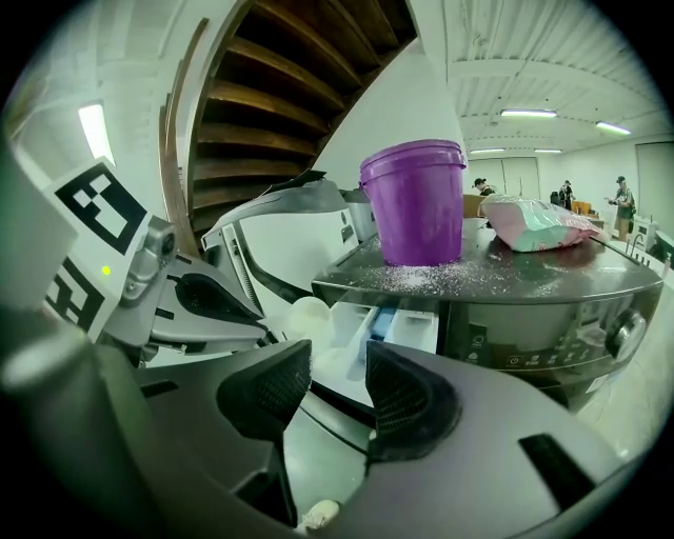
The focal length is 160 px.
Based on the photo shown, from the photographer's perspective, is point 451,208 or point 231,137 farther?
point 231,137

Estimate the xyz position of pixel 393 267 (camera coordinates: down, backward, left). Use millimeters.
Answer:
(5, -237, -86)

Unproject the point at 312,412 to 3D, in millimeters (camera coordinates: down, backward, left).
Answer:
(151, -127, 26)

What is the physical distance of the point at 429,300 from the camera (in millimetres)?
155

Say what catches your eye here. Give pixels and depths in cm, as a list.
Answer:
- drawer (396,326): 19.4 cm
- scoop (306,315): 16.5 cm

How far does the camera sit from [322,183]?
0.58 metres

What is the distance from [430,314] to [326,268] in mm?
191

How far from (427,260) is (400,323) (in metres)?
0.10

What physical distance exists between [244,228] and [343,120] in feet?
5.26

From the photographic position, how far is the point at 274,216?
0.46 m

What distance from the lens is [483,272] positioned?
158 mm

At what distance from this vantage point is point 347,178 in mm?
1566

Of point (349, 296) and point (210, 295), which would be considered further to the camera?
point (349, 296)

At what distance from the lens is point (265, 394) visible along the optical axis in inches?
2.38

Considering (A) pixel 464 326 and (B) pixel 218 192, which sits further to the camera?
(B) pixel 218 192

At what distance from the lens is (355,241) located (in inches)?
29.67

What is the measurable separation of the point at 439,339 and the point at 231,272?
2.288ft

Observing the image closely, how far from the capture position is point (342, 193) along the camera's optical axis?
111.1cm
